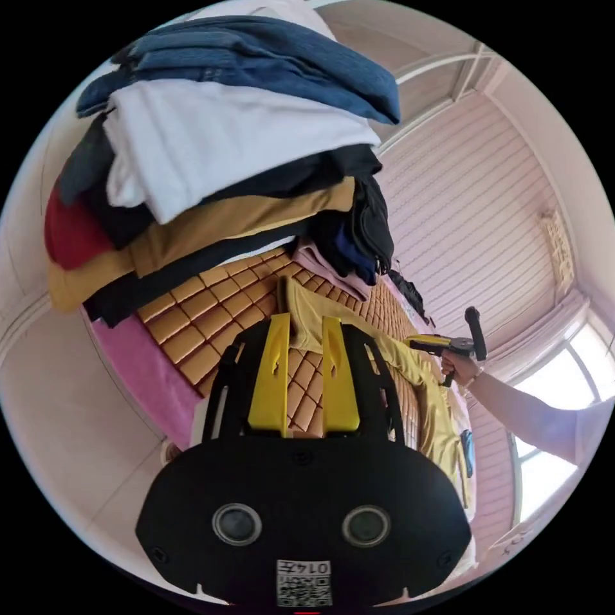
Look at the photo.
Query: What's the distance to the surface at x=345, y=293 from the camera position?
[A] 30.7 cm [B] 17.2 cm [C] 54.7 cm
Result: C
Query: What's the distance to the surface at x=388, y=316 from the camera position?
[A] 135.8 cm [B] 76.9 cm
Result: B
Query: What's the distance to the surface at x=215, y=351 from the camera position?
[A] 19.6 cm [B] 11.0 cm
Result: A
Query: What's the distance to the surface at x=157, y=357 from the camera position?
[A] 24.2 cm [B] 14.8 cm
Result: B
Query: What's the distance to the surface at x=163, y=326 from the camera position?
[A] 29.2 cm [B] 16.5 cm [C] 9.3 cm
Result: B
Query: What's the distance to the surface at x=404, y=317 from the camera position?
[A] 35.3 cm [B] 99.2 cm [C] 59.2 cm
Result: B
